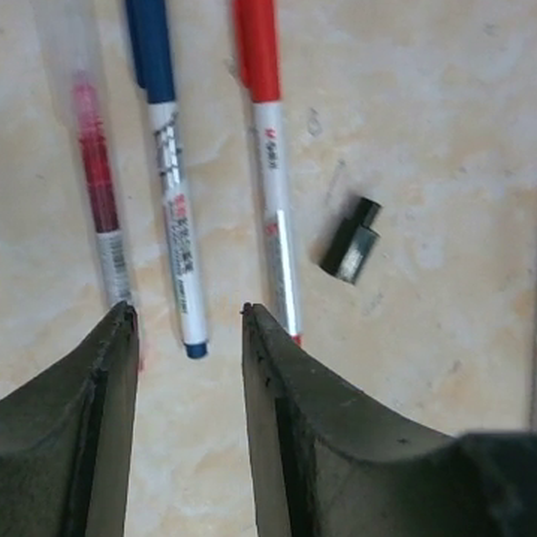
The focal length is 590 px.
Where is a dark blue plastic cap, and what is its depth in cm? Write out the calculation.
Pixel: (145, 5)
Edges: (132, 42), (168, 38)
Span in the image = √((168 - 132)² + (42 - 38)²) = 36 px
True span ≈ 1.2 cm
Depth = focal length × true span / span in the image = 590 × 1.2 / 36 = 19.7 cm
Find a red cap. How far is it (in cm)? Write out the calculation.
Pixel: (256, 30)
Edges: (237, 42), (275, 39)
Span in the image = √((275 - 237)² + (42 - 39)²) = 38 px
True span ≈ 1.4 cm
Depth = focal length × true span / span in the image = 590 × 1.4 / 38 = 21.7 cm
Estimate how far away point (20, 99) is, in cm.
20.6
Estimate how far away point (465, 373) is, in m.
0.265
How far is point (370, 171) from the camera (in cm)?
23.3
